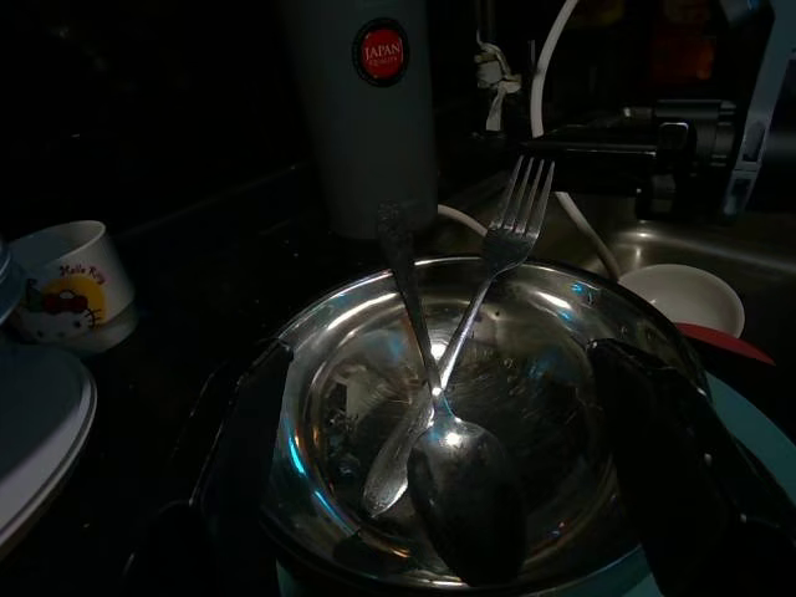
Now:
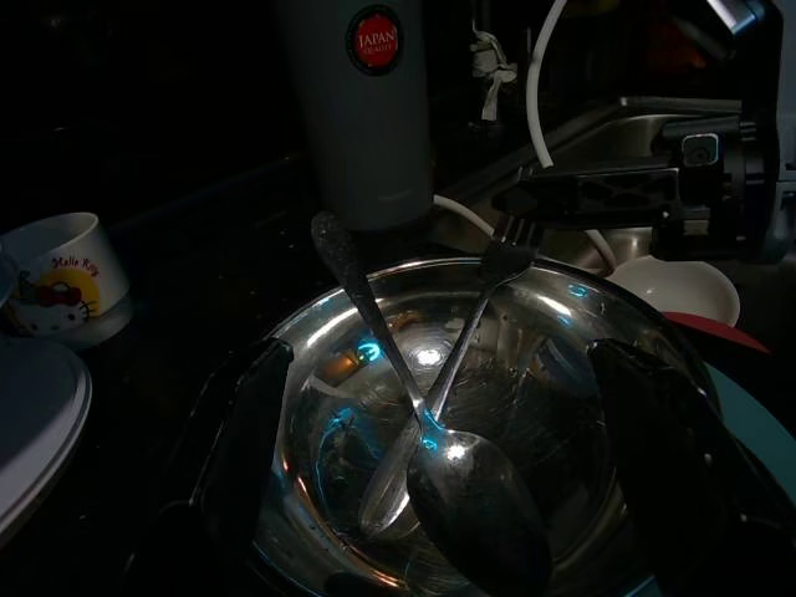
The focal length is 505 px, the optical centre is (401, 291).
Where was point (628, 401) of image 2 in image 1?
on the gripper
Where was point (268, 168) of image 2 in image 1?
[273, 177]
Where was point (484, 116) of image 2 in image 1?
[488, 126]
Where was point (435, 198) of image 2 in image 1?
[439, 207]
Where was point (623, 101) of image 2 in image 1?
[627, 112]
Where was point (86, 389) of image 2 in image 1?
[91, 397]
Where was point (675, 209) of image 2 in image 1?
moved
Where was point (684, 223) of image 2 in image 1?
moved
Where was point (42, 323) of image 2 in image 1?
[48, 331]
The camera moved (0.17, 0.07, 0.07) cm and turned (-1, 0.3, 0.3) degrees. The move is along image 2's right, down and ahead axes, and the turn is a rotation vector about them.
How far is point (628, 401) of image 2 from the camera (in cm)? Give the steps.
Match in image 1: it moves with the camera, so can't triangulate
Depth by eye ~ 8.9 cm
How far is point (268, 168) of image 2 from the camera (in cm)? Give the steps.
Match in image 1: (273, 177)
Lens distortion: small
Corrected for the turn = (273, 177) rotated by (1, -0.3, -0.3) degrees = (269, 168)
Shift in x = 269 - 268 = 1 px, too small to triangulate
Depth by eye ~ 52.4 cm
